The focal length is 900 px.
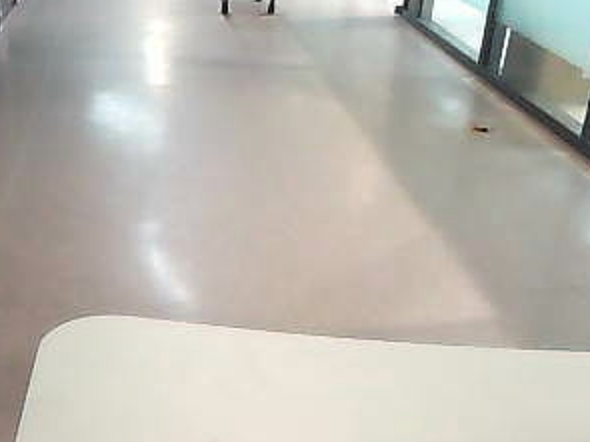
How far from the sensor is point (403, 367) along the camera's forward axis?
57.3 cm

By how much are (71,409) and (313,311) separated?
1.64 meters

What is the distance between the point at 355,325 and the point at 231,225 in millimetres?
611

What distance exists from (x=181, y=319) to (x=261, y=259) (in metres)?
0.40

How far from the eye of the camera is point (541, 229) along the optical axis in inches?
106.33

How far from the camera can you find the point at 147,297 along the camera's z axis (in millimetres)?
2101

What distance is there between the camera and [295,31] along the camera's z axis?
496.4 cm

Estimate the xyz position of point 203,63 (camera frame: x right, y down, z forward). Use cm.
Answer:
(-42.2, -71.9, 420.7)

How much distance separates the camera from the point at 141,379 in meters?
0.53

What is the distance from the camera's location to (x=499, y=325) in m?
2.13

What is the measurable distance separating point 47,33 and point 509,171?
250.0 cm

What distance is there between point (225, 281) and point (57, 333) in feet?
5.43

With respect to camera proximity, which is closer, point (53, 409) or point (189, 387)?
point (53, 409)

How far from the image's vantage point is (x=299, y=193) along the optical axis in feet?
9.25

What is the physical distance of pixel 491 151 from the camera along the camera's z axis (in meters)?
3.34

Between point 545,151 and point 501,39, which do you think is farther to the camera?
point 501,39

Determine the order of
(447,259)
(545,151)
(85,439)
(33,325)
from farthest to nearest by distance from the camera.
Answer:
(545,151) → (447,259) → (33,325) → (85,439)

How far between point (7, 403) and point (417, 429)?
1.31m

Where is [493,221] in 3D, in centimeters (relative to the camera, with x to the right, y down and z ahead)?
(56.8, 0.5, 273.6)

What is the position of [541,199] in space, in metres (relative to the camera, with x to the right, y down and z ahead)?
(0.749, -0.061, 2.931)

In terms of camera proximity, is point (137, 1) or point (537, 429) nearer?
point (537, 429)

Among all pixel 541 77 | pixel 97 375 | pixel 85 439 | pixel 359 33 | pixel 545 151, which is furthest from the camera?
pixel 359 33

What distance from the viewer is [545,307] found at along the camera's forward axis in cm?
224.5
